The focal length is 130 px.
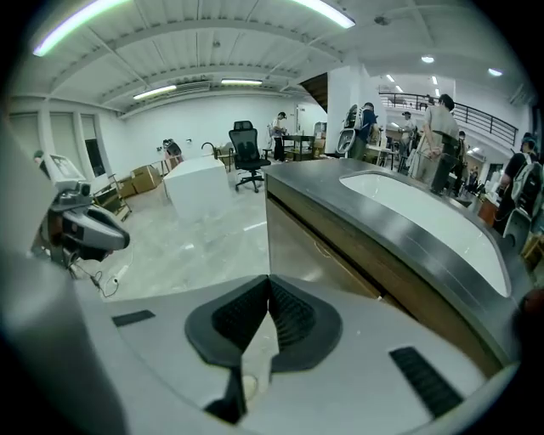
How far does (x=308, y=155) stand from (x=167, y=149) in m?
3.706

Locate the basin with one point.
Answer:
(426, 212)

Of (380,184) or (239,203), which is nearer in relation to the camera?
(380,184)

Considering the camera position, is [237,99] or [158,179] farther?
[237,99]

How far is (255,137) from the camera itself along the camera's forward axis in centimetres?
215.3

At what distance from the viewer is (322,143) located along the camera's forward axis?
3.322m

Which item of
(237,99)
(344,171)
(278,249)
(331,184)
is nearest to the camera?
(331,184)

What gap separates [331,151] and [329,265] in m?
3.879

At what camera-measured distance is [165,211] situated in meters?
1.698

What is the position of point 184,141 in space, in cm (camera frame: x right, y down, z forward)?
(-284.3, -236.0, 348.0)

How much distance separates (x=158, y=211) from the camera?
170.8 cm

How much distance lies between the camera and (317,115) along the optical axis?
165.84 inches

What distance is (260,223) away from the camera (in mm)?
1416

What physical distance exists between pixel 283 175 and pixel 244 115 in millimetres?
4960

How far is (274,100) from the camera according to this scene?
3909 mm

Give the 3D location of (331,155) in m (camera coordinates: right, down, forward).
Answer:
(1.761, -1.623, 3.305)

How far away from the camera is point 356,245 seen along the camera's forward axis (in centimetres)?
15.4

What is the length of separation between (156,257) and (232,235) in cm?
80.3
